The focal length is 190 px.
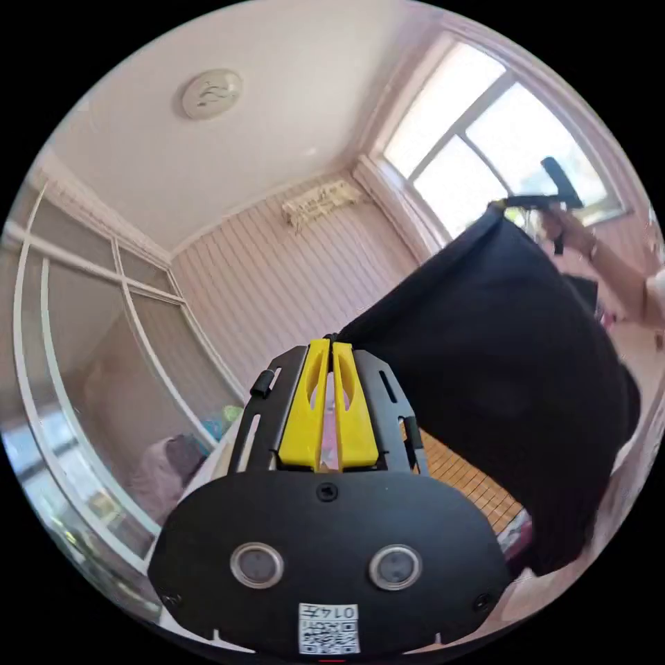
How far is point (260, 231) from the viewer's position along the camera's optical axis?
100.09 inches

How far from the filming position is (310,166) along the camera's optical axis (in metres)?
2.274

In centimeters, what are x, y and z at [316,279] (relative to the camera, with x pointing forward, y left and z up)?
(266.8, 27.6, 84.6)

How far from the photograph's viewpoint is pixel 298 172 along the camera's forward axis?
230.8cm

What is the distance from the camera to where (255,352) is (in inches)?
99.73

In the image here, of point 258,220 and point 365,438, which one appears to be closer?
point 365,438

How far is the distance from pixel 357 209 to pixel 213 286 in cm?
254.8

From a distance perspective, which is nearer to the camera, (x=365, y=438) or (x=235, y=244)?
(x=365, y=438)

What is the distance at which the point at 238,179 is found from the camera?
1828mm

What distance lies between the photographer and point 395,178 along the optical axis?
7.655 ft

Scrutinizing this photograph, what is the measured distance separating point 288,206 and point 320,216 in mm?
532

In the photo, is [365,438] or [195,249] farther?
[195,249]

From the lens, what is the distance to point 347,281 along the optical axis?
8.946ft

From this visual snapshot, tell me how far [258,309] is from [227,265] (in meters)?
0.848

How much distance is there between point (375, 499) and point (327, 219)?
3.256 meters

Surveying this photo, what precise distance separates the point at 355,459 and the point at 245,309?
2.806 m

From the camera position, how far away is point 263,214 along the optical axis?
2.535 meters

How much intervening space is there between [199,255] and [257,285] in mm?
1150

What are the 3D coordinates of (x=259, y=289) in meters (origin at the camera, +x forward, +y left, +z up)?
(2.553, 1.080, 0.703)

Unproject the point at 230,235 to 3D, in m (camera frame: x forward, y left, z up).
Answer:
(2.468, 1.621, 1.579)

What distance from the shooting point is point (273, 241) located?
257.6 centimetres
